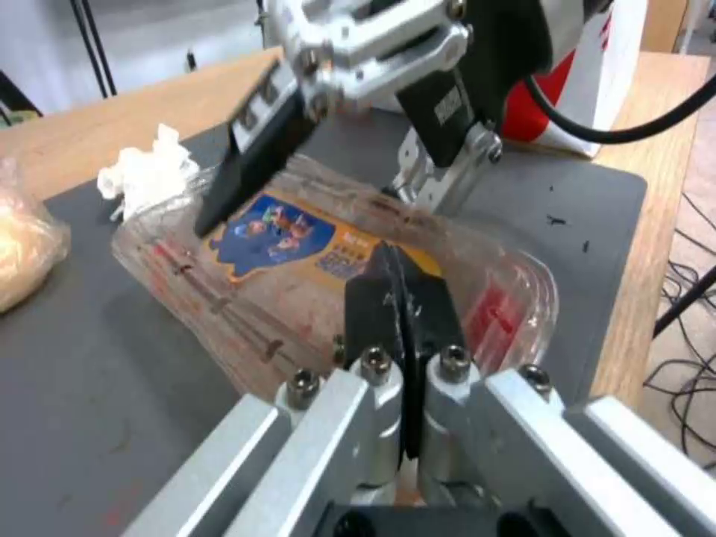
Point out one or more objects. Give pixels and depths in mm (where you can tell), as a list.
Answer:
- crumpled tissue (145, 168): 260 mm
- clear clamshell tray (299, 247)
- wrapped bun (22, 238): 199 mm

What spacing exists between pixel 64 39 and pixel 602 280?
2778mm

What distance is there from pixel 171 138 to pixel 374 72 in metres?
0.26

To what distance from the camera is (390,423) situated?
3.54 inches

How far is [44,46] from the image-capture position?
6.567 feet

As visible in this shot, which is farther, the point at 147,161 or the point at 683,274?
the point at 683,274

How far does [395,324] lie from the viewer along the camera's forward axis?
0.10m

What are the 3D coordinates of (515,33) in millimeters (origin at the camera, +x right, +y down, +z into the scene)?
(57, -63, 129)

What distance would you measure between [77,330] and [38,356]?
0.059ft

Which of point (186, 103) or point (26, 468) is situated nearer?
point (26, 468)

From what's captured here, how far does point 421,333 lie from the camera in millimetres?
102

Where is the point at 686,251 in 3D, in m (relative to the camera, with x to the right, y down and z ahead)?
(1.290, -0.054, 1.400)

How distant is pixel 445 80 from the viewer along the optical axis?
0.481 ft

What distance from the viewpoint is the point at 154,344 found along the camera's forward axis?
0.594 feet

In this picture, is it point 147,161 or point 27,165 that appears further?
point 27,165

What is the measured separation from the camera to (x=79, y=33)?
2.09 metres

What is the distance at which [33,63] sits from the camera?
1987 mm

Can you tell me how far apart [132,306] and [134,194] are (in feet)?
0.25
